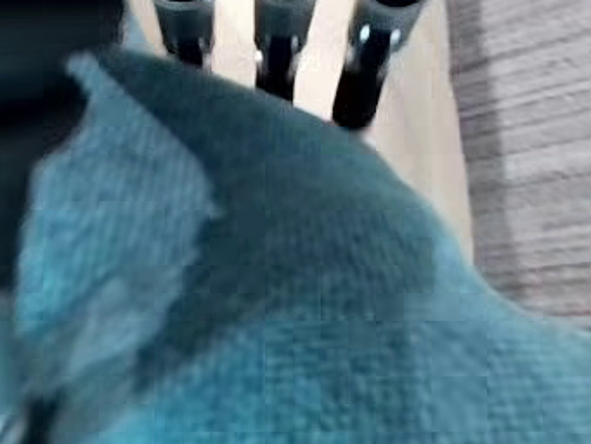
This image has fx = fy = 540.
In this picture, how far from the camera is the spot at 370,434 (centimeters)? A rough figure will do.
7 cm

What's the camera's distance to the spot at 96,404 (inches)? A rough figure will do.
3 in

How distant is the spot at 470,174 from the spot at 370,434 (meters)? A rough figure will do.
0.52 m

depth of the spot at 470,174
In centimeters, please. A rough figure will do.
56 cm

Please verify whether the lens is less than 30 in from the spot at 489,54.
Yes

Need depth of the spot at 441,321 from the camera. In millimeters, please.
83 mm

